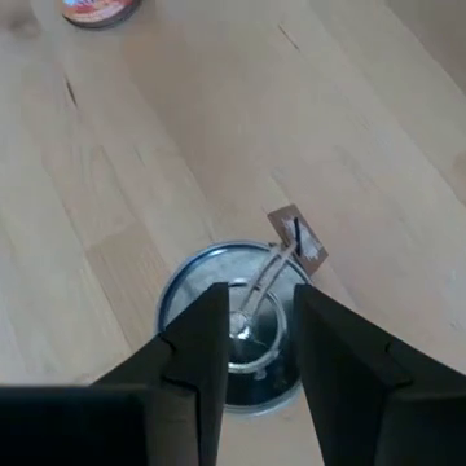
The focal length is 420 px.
Question: Camera-to-metal-lidded jar at (263, 374) range?
Answer: 17.5cm

Question: Vertically, in the tool's frame, how far is it from the tool tip's line to the metal-lidded jar at (263, 374)?
Answer: 6.2cm down

